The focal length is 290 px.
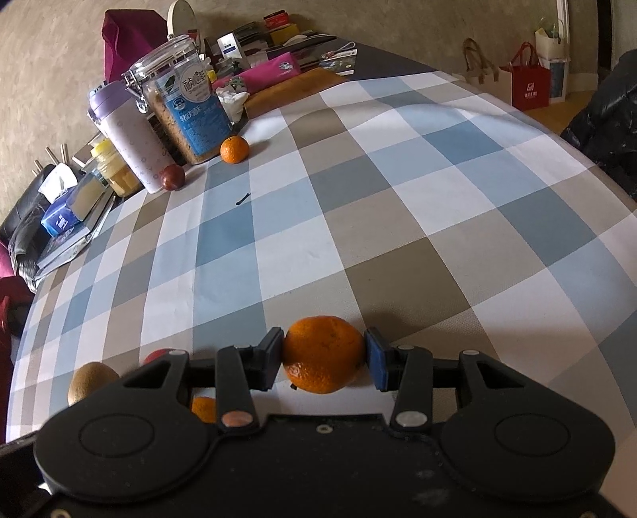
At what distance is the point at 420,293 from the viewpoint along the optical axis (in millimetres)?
178

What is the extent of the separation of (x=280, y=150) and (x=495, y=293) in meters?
0.289

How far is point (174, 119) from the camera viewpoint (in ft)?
1.093

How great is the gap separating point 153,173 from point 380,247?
35.9cm

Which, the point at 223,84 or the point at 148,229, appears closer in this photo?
the point at 148,229

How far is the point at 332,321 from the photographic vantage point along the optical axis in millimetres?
134

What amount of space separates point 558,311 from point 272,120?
1.297ft

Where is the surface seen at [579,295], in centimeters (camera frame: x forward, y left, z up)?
(13.7, -16.2, -2.2)

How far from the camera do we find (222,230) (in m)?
0.277

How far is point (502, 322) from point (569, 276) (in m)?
0.063

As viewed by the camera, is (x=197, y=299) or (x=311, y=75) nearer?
(x=197, y=299)

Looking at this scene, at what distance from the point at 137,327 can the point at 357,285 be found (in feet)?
0.672

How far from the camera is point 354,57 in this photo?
0.556 m

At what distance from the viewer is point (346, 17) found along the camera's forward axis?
42.78 inches

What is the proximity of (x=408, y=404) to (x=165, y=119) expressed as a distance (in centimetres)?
43.3

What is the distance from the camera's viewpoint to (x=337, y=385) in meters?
0.123

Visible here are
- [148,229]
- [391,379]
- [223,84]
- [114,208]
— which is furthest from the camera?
[223,84]

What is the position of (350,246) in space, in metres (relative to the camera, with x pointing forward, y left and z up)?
(0.217, -0.018, 0.011)

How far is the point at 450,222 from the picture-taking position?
0.667ft

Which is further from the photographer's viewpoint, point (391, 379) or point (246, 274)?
point (246, 274)

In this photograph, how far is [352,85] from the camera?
15.29 inches

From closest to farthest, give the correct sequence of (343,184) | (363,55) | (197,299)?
1. (197,299)
2. (343,184)
3. (363,55)

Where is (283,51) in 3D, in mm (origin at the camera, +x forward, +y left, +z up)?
(832, 145, 724)
